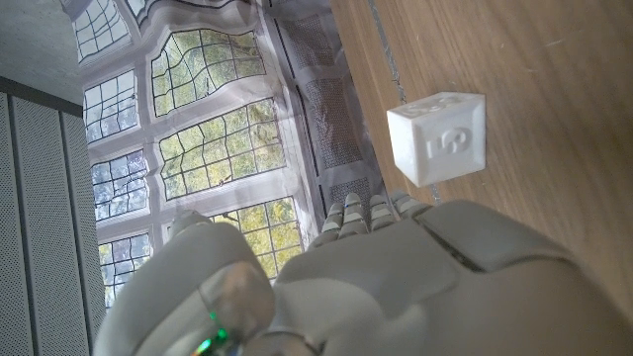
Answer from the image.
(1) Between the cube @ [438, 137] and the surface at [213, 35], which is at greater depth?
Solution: the surface at [213, 35]
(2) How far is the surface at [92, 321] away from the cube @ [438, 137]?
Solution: approximately 175.9 cm
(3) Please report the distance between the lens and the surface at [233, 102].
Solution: approximately 54.4 cm
